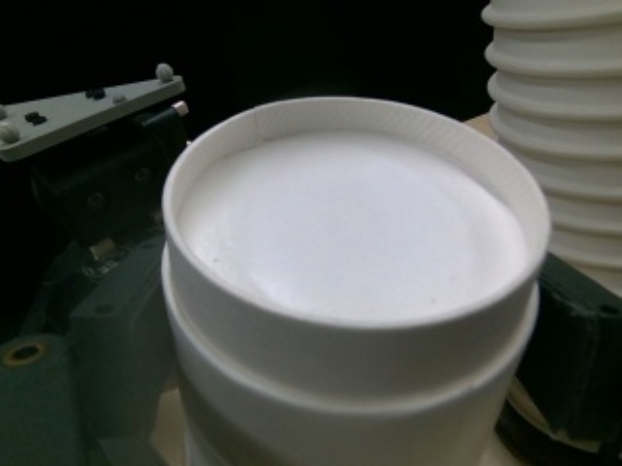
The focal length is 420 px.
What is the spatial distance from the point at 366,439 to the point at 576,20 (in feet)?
0.377

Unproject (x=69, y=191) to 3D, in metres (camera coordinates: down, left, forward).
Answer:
(-0.014, 0.083, 0.140)

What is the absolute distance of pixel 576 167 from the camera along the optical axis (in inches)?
5.17

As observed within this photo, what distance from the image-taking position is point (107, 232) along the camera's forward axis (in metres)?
0.158

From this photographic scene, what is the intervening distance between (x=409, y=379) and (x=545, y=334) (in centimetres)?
3.7

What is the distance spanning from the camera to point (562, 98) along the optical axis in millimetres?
123

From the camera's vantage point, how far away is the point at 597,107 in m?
0.118

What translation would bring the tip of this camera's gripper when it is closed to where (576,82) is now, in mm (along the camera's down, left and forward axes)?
(-48, -69, 7)

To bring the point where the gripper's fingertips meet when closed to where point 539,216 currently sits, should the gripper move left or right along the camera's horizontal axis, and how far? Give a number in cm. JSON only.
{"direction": "right", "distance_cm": 3.4}

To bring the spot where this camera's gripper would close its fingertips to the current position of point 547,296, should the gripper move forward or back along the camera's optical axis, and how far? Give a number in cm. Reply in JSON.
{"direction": "back", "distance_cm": 3.6}

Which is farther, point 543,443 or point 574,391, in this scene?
point 543,443

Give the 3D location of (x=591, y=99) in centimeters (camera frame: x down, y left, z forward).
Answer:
(-3.7, -7.7, 11.8)

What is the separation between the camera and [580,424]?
74 millimetres

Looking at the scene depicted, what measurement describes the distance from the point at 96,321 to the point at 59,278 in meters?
0.110

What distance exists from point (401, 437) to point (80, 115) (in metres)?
0.136

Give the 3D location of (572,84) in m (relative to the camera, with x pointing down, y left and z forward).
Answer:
(-0.042, -0.073, 0.120)

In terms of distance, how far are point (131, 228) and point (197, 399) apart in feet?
0.370

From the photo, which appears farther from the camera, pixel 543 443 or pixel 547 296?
pixel 543 443

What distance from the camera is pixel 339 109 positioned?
99 mm

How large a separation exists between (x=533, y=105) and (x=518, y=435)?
15.6 centimetres

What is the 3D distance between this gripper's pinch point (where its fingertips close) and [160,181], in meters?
0.089

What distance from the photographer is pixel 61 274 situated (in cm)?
15.4

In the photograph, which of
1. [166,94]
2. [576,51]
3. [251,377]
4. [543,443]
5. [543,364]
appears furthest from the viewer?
[543,443]

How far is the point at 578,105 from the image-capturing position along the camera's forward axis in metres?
0.121

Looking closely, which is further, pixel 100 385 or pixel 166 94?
pixel 166 94

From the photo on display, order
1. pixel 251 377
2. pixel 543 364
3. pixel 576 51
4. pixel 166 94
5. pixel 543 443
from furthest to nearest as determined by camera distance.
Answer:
pixel 543 443 > pixel 166 94 > pixel 576 51 > pixel 543 364 > pixel 251 377

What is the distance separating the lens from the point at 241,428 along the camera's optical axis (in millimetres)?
65
